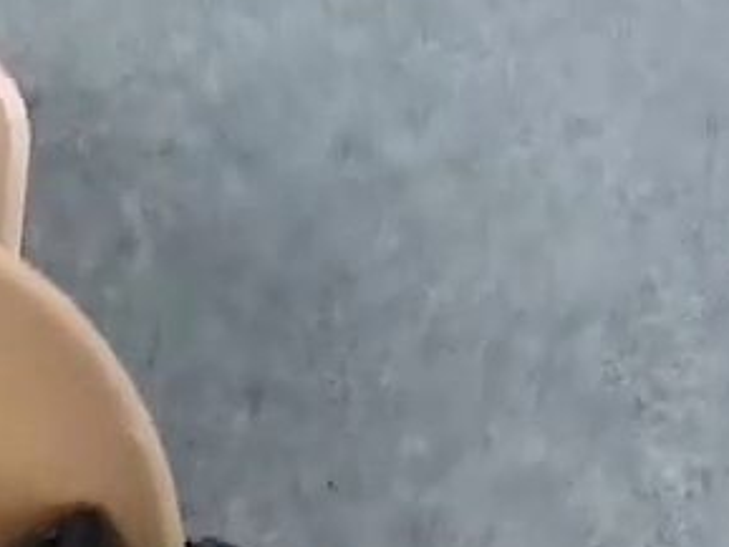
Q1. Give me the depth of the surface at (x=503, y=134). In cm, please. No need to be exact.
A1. 42 cm

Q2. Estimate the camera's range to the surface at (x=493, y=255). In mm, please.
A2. 397 mm

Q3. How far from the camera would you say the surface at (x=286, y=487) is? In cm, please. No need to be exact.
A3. 34 cm

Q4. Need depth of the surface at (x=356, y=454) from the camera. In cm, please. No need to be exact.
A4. 35 cm

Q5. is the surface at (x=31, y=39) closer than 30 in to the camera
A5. Yep

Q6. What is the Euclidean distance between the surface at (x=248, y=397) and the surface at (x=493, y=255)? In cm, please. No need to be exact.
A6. 10 cm

